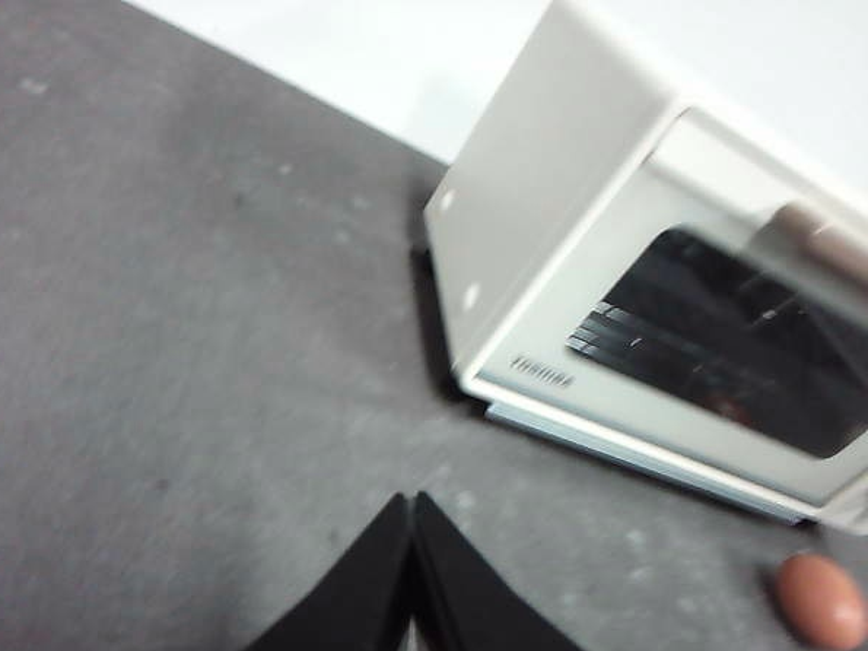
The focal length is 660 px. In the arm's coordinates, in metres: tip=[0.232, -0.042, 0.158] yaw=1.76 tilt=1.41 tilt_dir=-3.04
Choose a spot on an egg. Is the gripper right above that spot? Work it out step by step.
Egg: pixel (822, 602)
Going straight down, the gripper lands: below the picture
Error right in the picture ≈ 0.332 m
Error up in the picture ≈ 0.175 m
Picture right, in the arm's axes = (cos(yaw), sin(yaw)) = (cos(1.76), sin(1.76)) = (-0.188, 0.982)
Picture up, in the arm's axes = (-sin(yaw), cos(yaw)) = (-0.982, -0.188)
Move = error right × picture right + error up × picture up = 0.332 × (-0.188, 0.982) + 0.175 × (-0.982, -0.188) = (-0.234, 0.293) m
New position = tip + move = (0.232, -0.042) + (-0.234, 0.293) = (-0.002, 0.251) m
Distance to move = √((-0.234)² + 0.293²) = 0.375 m
Lined up (within 0.02 m)? 0.375 ≥ 0.02, so no
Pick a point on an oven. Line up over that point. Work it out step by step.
Oven: pixel (620, 294)
Going straight down, the gripper lands: below the picture
Error right in the picture ≈ 0.123 m
Error up in the picture ≈ 0.218 m
Picture right, in the arm's axes = (cos(yaw), sin(yaw)) = (cos(1.76), sin(1.76)) = (-0.188, 0.982)
Picture up, in the arm's axes = (-sin(yaw), cos(yaw)) = (-0.982, -0.188)
Move = error right × picture right + error up × picture up = 0.123 × (-0.188, 0.982) + 0.218 × (-0.982, -0.188) = (-0.237, 0.080) m
New position = tip + move = (0.232, -0.042) + (-0.237, 0.080) = (-0.005, 0.038) m
Distance to move = √((-0.237)² + 0.080²) = 0.250 m
Lined up before the move (within 0.02 m)? 0.250 ≥ 0.02, so no
